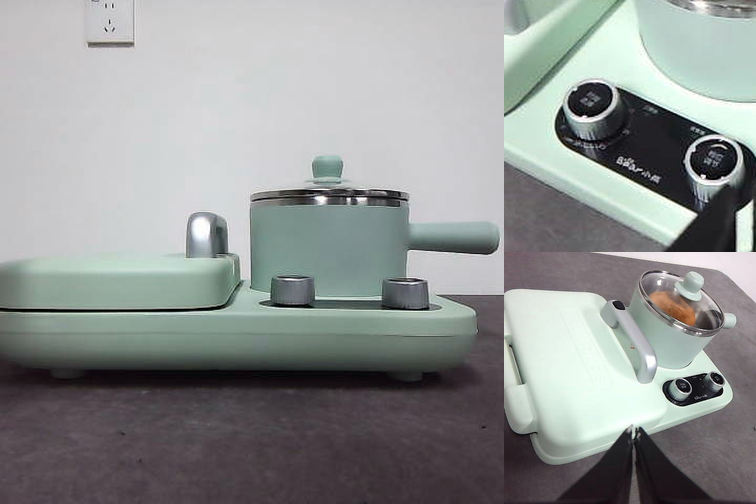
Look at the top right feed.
The photo places point (589, 126) at a depth of 0.350 m.
Of point (539, 0) and point (662, 221), the shallower in depth is point (662, 221).
The z-distance from the camera to point (697, 188) is 0.319 m.
The z-distance from the camera to point (574, 107) is 0.355 m.
The z-distance from the camera to point (579, 85) is 0.362 m.
